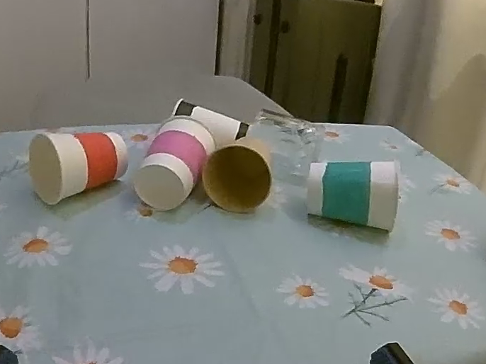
The pink sleeve near 180,146 is placed, relative to the red sleeve near 104,158, to the right in this shot.
Which way the plain brown paper cup near 237,177 moves to reach the red sleeve near 104,158, left or right in the image: left.
